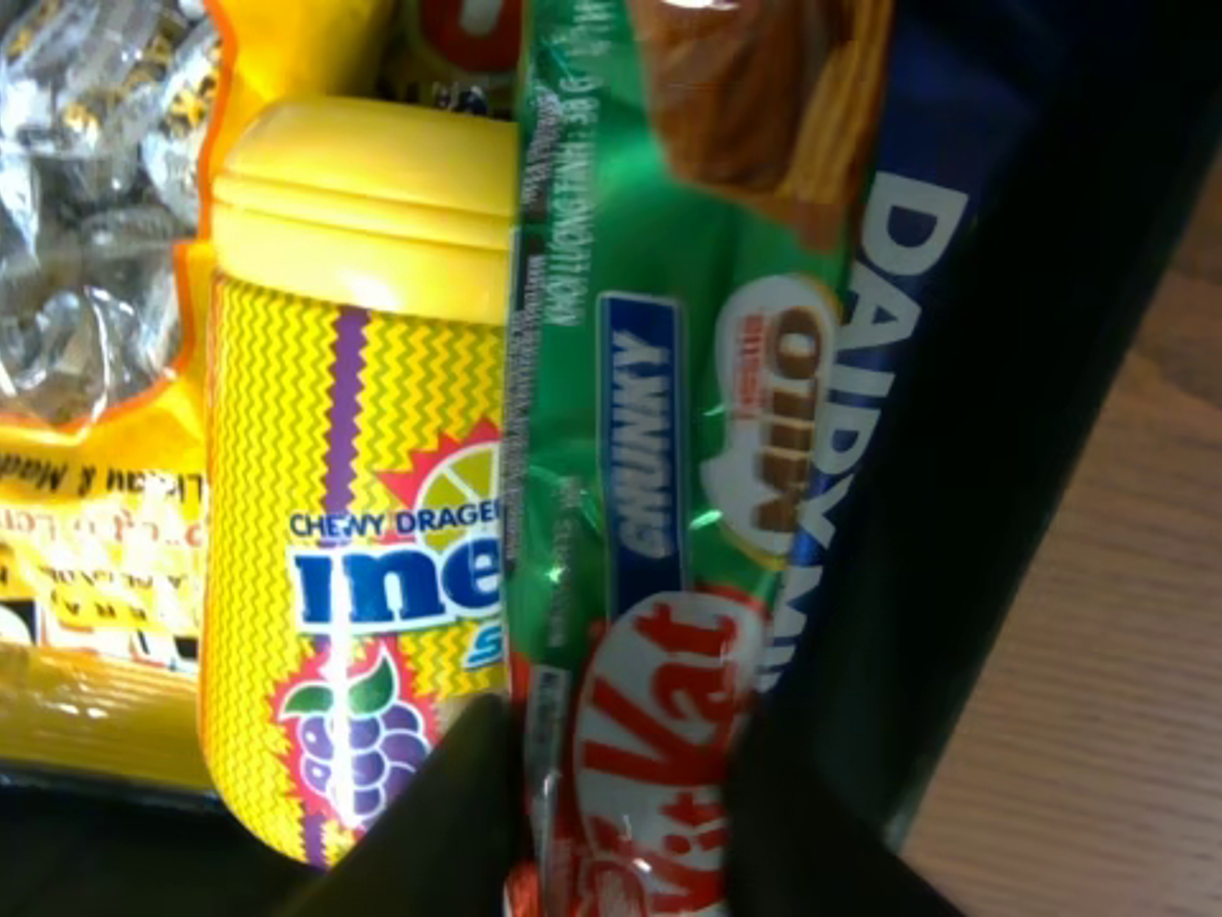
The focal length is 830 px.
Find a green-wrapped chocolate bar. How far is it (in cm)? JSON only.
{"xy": [698, 113], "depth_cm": 7.0}
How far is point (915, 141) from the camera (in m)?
0.082
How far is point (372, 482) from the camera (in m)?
0.089
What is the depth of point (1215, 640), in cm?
16.7
